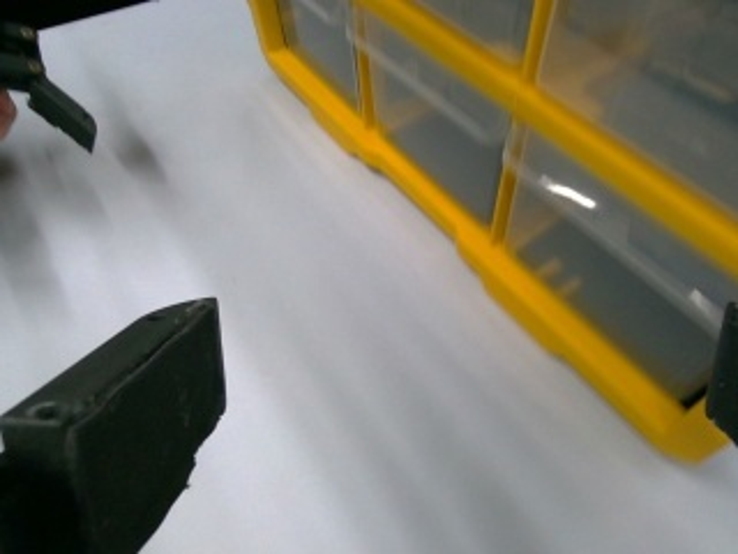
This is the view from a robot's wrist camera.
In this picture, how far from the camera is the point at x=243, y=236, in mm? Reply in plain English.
317 mm from the camera.
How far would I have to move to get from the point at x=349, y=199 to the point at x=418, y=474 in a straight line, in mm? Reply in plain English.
They're about 177 mm apart.
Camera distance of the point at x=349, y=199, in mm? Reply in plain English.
328 mm from the camera.
